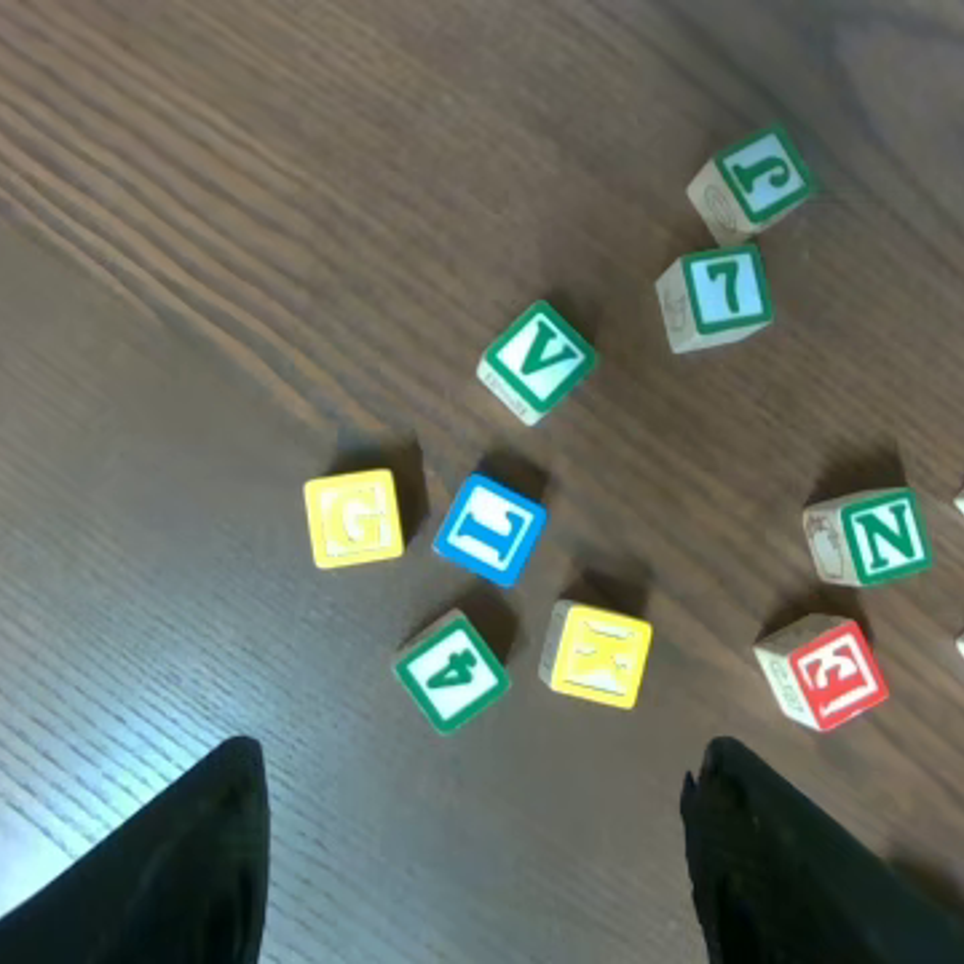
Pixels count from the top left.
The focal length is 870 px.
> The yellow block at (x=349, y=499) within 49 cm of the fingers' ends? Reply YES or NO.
YES
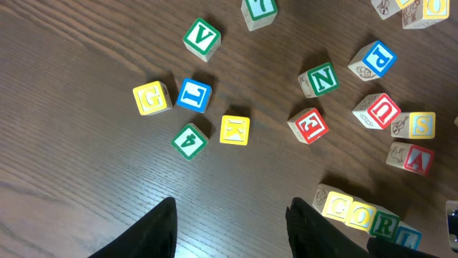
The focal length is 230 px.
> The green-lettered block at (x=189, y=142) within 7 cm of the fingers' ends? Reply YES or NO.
NO
